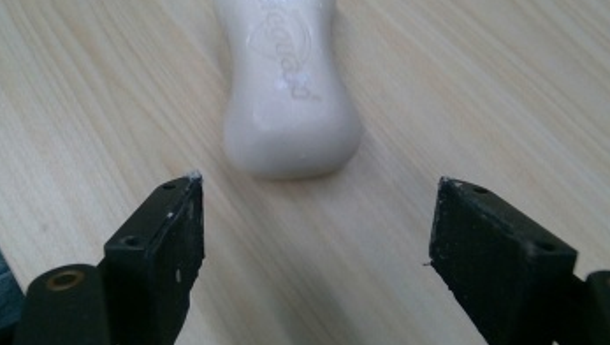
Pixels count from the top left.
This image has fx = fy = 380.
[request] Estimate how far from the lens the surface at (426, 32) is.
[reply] 186 millimeters
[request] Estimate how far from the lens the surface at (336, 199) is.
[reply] 156 millimeters
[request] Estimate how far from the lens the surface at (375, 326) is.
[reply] 144 millimeters
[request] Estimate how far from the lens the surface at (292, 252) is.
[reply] 148 millimeters
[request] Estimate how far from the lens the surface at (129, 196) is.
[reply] 146 millimeters
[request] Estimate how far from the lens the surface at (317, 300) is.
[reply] 144 millimeters
